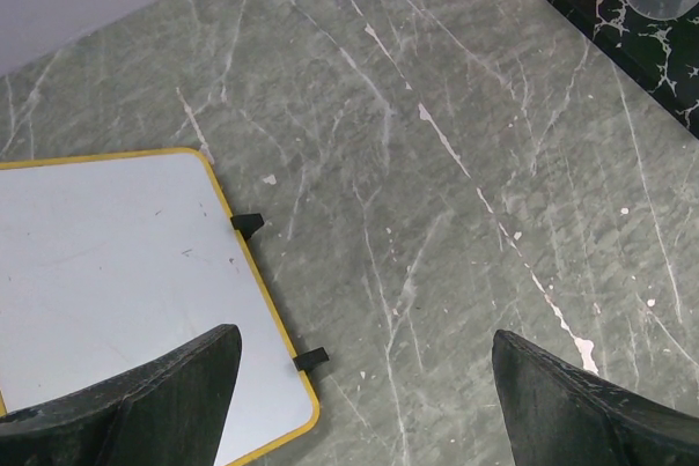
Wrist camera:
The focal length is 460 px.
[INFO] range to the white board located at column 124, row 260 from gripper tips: 12.1 inches
